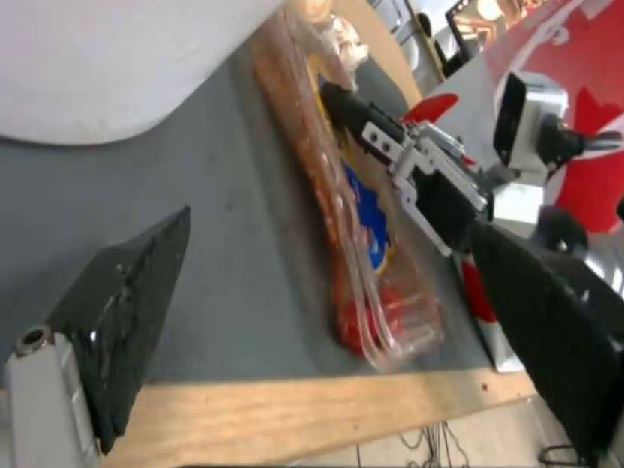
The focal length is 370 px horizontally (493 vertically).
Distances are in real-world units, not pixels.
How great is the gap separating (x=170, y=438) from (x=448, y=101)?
47.3cm

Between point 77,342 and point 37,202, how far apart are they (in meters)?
0.061

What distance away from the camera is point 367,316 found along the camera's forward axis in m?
0.199

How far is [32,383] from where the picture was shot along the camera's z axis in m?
0.063

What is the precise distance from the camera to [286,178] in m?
0.237

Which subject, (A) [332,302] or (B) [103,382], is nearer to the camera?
(B) [103,382]

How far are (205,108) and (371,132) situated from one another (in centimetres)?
10.9

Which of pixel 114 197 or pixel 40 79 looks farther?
pixel 114 197

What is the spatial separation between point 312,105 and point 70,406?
19.2 centimetres

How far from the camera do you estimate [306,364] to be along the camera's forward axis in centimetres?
18.6

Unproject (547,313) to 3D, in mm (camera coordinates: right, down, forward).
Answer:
(57, 15, 90)

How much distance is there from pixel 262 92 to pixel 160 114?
120mm

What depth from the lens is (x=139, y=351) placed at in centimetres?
9.2

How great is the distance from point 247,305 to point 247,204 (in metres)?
0.046

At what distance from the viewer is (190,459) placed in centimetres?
12.2

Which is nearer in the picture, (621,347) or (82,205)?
(621,347)

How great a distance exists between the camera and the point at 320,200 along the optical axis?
8.91 inches

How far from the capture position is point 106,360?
0.251 feet

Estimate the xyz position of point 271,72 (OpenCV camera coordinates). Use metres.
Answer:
(-0.028, -0.084, 0.253)

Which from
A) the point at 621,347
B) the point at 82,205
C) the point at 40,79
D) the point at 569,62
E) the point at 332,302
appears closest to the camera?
the point at 621,347

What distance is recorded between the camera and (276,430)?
0.156 metres

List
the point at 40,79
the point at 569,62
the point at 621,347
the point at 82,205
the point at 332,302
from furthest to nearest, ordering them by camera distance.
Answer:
the point at 569,62 → the point at 332,302 → the point at 82,205 → the point at 40,79 → the point at 621,347

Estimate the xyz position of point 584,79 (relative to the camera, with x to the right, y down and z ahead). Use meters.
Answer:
(0.254, -0.108, 0.344)
